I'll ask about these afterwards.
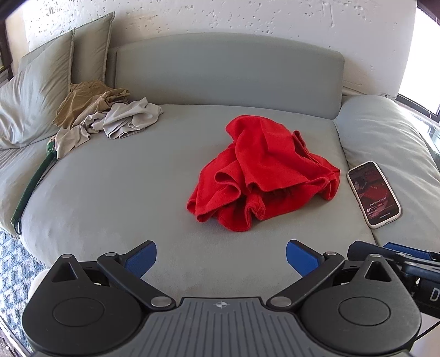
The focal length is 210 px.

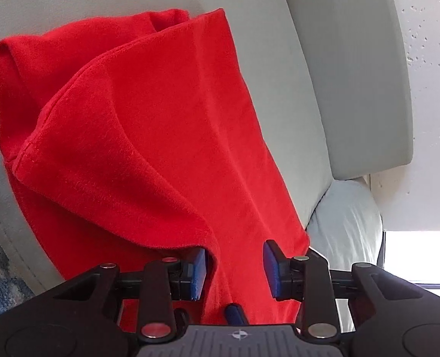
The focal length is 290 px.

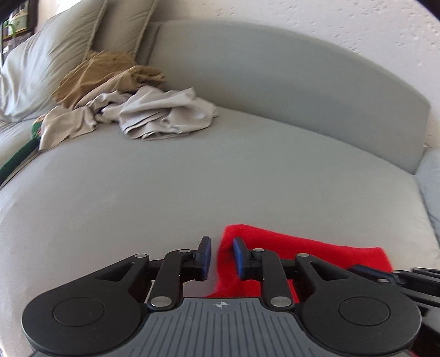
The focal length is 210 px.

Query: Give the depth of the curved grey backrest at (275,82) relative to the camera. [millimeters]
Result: 440
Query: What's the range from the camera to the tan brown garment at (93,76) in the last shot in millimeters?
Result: 376
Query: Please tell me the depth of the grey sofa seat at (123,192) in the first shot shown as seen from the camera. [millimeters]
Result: 357
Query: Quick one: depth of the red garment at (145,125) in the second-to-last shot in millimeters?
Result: 152
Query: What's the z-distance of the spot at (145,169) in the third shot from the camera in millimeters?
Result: 252
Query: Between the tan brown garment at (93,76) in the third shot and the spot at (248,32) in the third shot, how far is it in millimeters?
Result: 418
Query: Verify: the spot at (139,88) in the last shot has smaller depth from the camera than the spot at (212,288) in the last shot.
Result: nope
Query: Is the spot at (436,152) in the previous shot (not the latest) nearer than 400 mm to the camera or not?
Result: nope
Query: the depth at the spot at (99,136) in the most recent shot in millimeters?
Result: 308
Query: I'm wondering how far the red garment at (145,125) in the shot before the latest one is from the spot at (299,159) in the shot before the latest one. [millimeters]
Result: 382
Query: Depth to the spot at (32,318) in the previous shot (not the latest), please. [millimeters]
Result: 58
